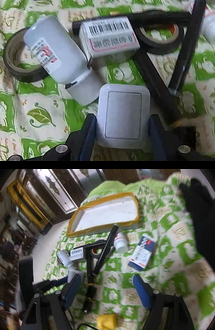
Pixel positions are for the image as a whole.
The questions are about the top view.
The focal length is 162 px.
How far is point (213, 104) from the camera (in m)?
0.147
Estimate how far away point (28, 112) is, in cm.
12.5
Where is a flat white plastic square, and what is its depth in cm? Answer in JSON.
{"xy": [123, 116], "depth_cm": 11.3}
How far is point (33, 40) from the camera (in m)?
0.111
